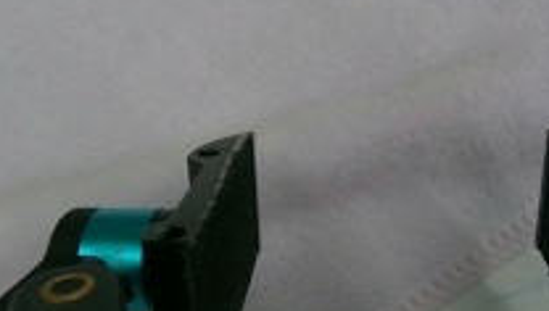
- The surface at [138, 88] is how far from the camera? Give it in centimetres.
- Roughly 14.1 centimetres.
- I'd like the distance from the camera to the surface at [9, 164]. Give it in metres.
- Somewhere near 0.138 metres.
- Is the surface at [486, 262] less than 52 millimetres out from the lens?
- No.
